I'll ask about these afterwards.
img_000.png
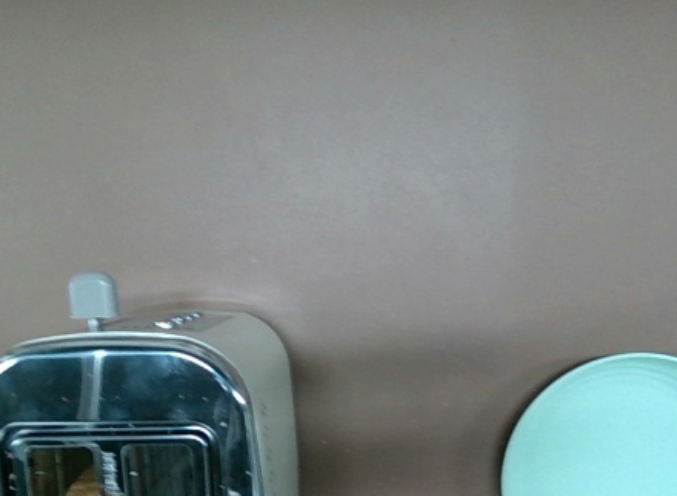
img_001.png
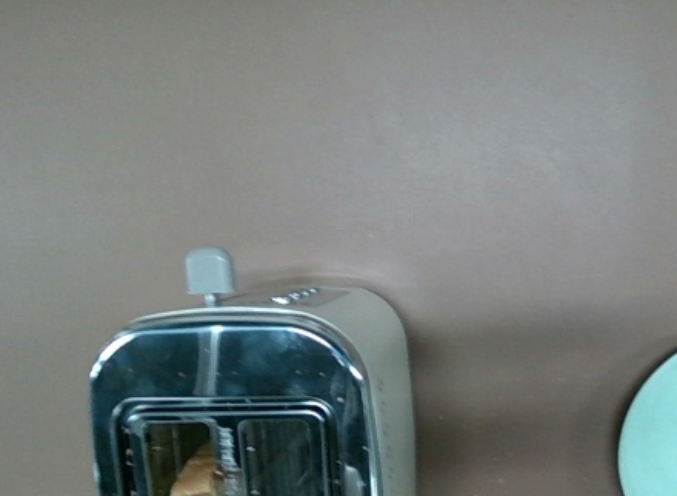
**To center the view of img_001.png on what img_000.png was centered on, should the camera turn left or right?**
right

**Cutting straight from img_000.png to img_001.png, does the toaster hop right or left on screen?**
right

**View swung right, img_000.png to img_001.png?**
no

